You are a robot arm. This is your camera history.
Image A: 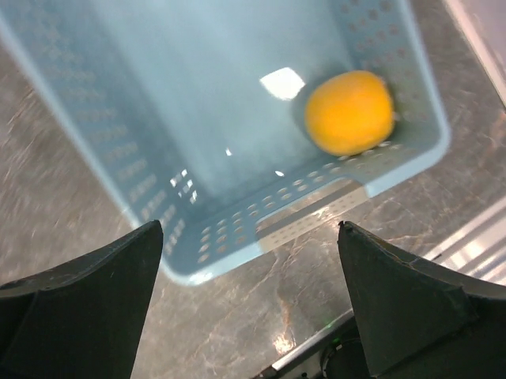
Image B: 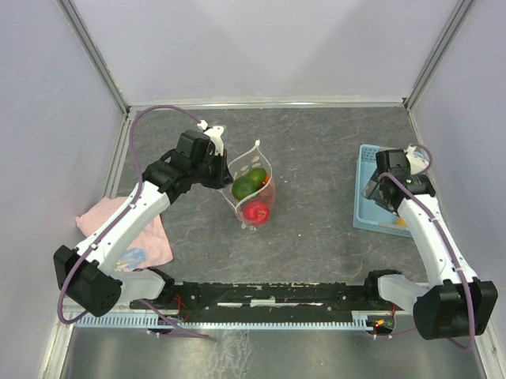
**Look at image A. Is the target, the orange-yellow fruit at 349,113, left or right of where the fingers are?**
The orange-yellow fruit at 349,113? right.

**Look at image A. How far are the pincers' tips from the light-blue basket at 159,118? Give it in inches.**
approx 6.1 inches

